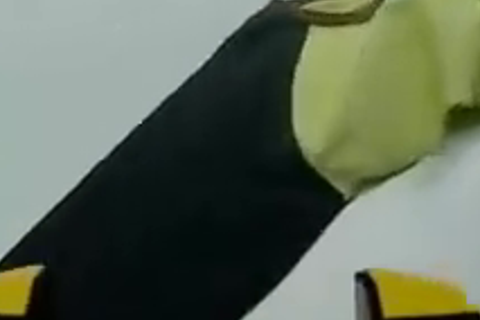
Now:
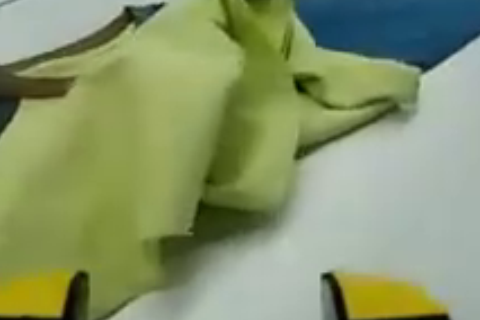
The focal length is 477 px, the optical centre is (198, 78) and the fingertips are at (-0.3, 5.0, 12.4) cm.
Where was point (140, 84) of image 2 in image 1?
[429, 15]
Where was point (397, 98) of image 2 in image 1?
out of view
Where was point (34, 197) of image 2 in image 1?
[360, 83]
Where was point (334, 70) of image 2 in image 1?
out of view
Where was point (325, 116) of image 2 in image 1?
out of view
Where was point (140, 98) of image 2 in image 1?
[431, 24]
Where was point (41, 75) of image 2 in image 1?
[318, 10]
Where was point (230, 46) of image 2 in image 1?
out of view
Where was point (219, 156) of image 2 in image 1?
[479, 68]
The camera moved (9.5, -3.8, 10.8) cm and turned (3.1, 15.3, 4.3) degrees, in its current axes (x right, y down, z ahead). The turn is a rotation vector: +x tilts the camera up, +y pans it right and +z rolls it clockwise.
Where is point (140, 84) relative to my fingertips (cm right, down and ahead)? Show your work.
Same point in image 1: (429, 15)
Lens distortion: too large to triangulate
Depth by eye ≈ 20.0 cm
Right of the camera = (x - centre x) × depth / focal length = (140 - 198) × 20.0 / 477 = -2.4 cm
Down from the camera = (y - centre y) × depth / focal length = (84 - 78) × 20.0 / 477 = 0.3 cm
Offset = (right, down, depth) - fingertips = (-2.4, 0.3, 20.0) - (-0.3, 5.0, 12.4) = (-2.1, -4.7, 7.6) cm
Between the fingers? no
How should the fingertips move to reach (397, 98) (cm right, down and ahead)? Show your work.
Same point in image 1: out of view, so can't triangulate
Depth by eye ≈ 28.6 cm
Right of the camera ≈ 12.8 cm
Down from the camera ≈ 1.3 cm
Offset = (right, down, depth) - fingertips = (12.8, 1.3, 28.6) - (-0.3, 5.0, 12.4) = (13.1, -3.7, 16.2) cm
Between the fingers? no
